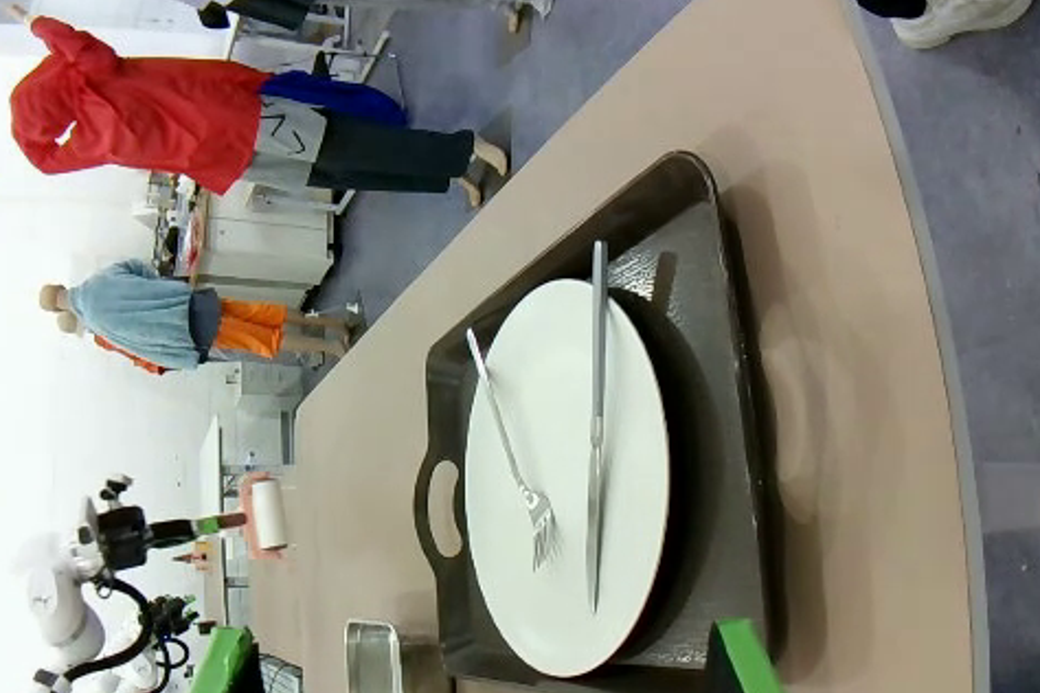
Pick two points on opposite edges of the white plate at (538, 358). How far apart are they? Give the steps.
Actual size ≈ 25.4 cm
Edge pixels: (567, 281), (567, 676)
Size in the image = 676 - 281 = 395 px
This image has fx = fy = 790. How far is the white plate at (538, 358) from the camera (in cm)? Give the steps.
Depth = focal length × actual size / size in the image = 790 × 25.4 / 395 = 50.8 cm
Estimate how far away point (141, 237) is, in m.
4.853
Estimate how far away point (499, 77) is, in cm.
255.4
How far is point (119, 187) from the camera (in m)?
4.830
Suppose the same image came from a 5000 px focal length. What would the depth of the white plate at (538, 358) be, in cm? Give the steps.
Depth = focal length × actual size / size in the image = 5000 × 25.4 / 395 = 321.5 cm
